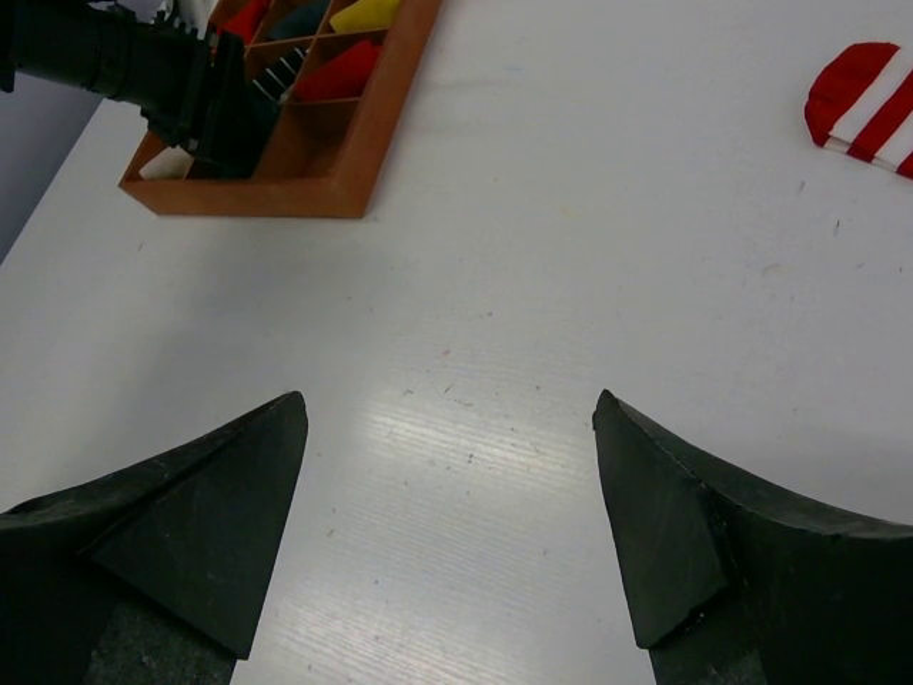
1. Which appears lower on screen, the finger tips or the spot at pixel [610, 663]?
The spot at pixel [610, 663]
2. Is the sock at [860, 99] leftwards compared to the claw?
No
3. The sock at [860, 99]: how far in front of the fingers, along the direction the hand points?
Roughly 26.9 centimeters
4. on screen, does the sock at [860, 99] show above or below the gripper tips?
Above
